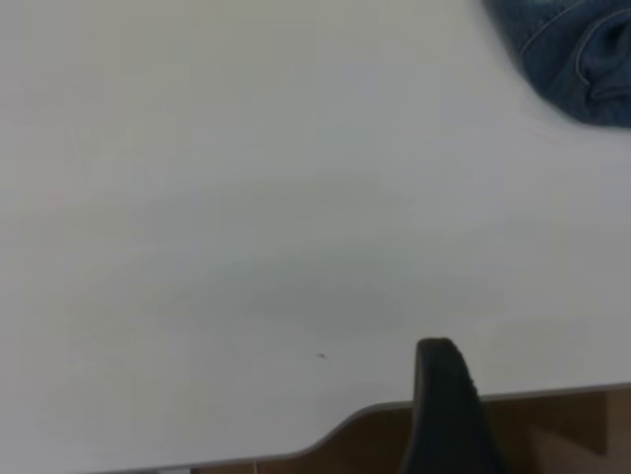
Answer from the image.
The distance from the surface at [306, 177] to the surface at [59, 77] is 9 inches.
Of the surface at [344, 276] and the surface at [430, 106], the one in front from the camera's view is the surface at [344, 276].
The actual distance between the surface at [146, 59] and the surface at [344, 276] is close to 11 inches.
In camera coordinates, the surface at [260, 74] has a depth of 21 inches.
The direct distance between the surface at [430, 106] and the surface at [260, 74] works out to 6 inches.
The z-distance from the camera to the surface at [59, 77] is 21 inches.
Of the surface at [146, 59] and the surface at [46, 388], the one farther from the camera is the surface at [146, 59].
From the lens, the surface at [306, 177] is about 19 inches away.
